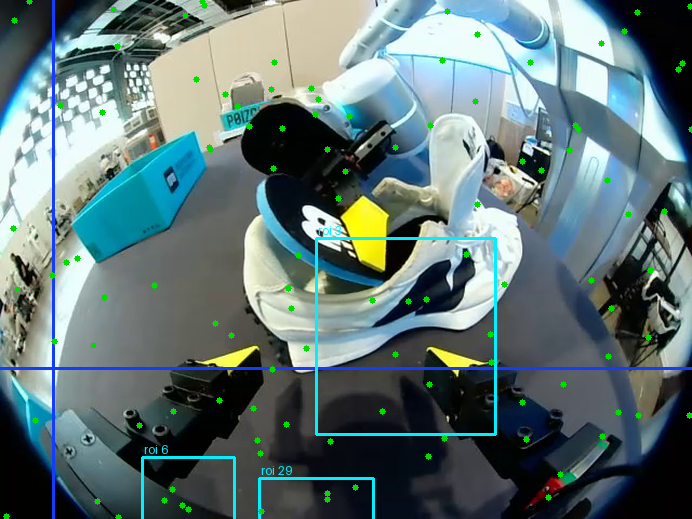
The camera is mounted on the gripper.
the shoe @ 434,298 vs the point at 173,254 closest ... The shoe @ 434,298.
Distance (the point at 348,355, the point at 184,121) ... 279 centimeters.
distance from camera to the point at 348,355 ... 18 centimeters.
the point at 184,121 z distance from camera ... 165 centimeters.
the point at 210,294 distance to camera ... 25 centimeters.
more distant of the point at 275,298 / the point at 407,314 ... The point at 407,314.
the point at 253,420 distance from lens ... 15 centimeters.
